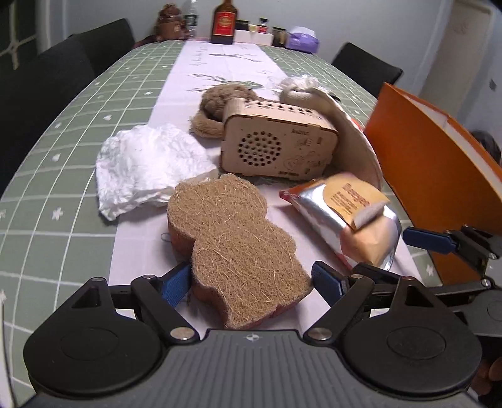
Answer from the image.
- How wide is the bear-shaped brown scrub sponge at <232, 245> from the gripper's point of view? A rough figure will do. Tell me briefly.
- About 63 mm.
- As seen in the photo, which lies farther from the camera: the bear-shaped brown scrub sponge at <232, 245> or the white crumpled cloth at <147, 166>? Tell me briefly.
- Probably the white crumpled cloth.
- Estimate how far from the lens the wooden radio box at <276, 141> is. A rough figure will do. Tell me briefly.
- Approximately 215 mm.
